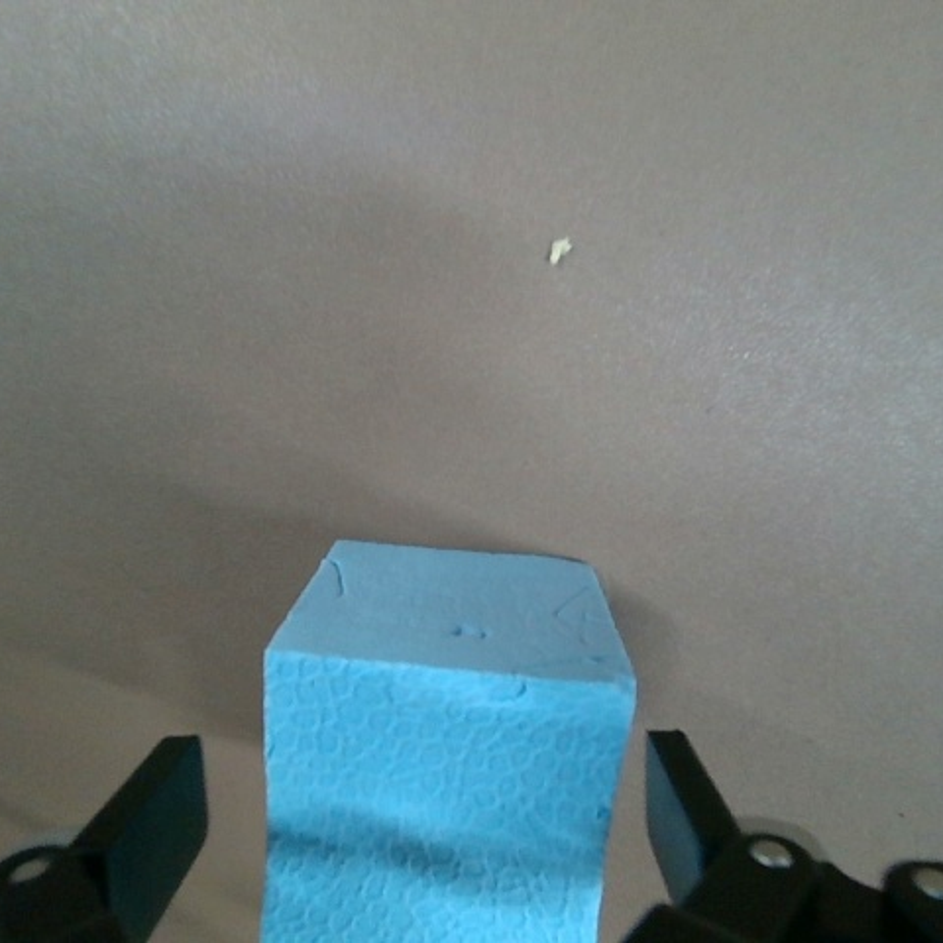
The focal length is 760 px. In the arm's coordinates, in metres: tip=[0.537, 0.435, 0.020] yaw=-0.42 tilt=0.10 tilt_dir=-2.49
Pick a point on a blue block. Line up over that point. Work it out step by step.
Blue block: pixel (443, 757)
Spot straight below the gripper: (426, 751)
Gap right in the picture ≈ 0.008 m
Gap up in the picture ≈ 0.022 m
Picture right, in the arm's axes = (cos(yaw), sin(yaw)) = (cos(-0.42), sin(-0.42)) = (0.913, -0.408)
Picture up, in the arm's axes = (-sin(yaw), cos(yaw)) = (0.408, 0.913)
Move = gap right × picture right + gap up × picture up = 0.008 × (0.913, -0.408) + 0.022 × (0.408, 0.913) = (0.016, 0.017) m
New position = tip + move = (0.537, 0.435) + (0.016, 0.017) = (0.553, 0.452) m
Length of the move = √(0.016² + 0.017²) = 0.023 m
Lined up before moving (within 0.02 m)? 0.023 ≥ 0.02, so no
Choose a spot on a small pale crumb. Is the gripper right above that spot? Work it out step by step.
Small pale crumb: pixel (558, 248)
Spot straight below the gripper: (426, 751)
Gap right in the picture ≈ 0.028 m
Gap up in the picture ≈ 0.104 m
Picture right, in the arm's axes = (cos(yaw), sin(yaw)) = (cos(-0.42), sin(-0.42)) = (0.913, -0.408)
Picture up, in the arm's axes = (-sin(yaw), cos(yaw)) = (0.408, 0.913)
Move = gap right × picture right + gap up × picture up = 0.028 × (0.913, -0.408) + 0.104 × (0.408, 0.913) = (0.068, 0.084) m
New position = tip + move = (0.537, 0.435) + (0.068, 0.084) = (0.605, 0.519) m
Length of the move = √(0.068² + 0.084²) = 0.108 m
Lined up (within 0.02 m)? 0.108 ≥ 0.02, so no
